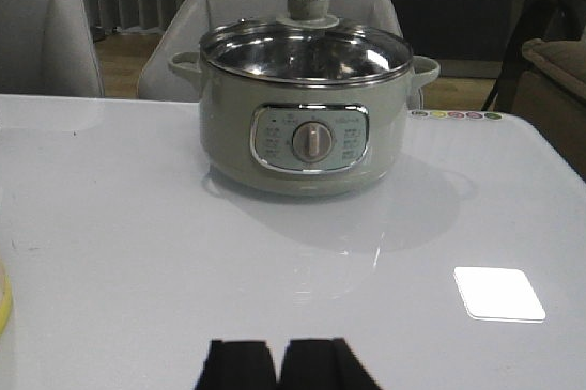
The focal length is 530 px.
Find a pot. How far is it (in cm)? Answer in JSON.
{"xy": [305, 91], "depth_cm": 51.3}
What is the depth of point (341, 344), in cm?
11.5
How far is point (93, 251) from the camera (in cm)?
51.5
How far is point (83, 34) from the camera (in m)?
0.880
